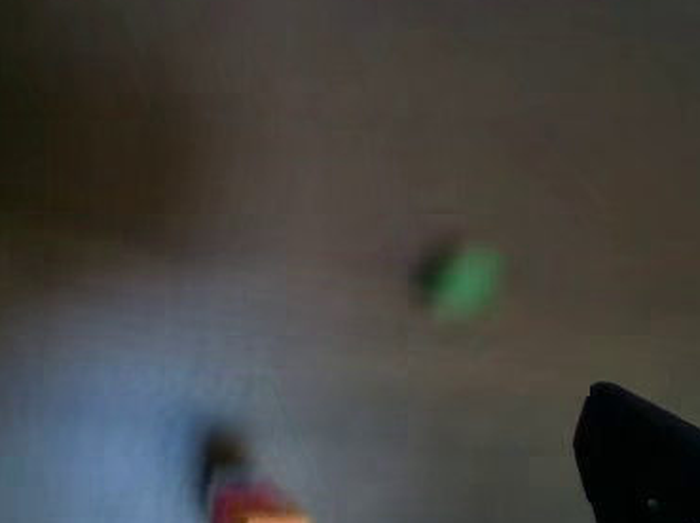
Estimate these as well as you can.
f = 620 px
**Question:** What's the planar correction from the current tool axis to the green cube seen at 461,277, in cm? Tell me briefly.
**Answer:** Shift 11.6 centimeters right and 15.5 centimeters down.

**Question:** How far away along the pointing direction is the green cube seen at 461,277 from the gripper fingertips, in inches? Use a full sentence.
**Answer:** Along the gripper's pointing direction, the green cube seen at 461,277 lies ahead of the fingertips by 10.7 inches.

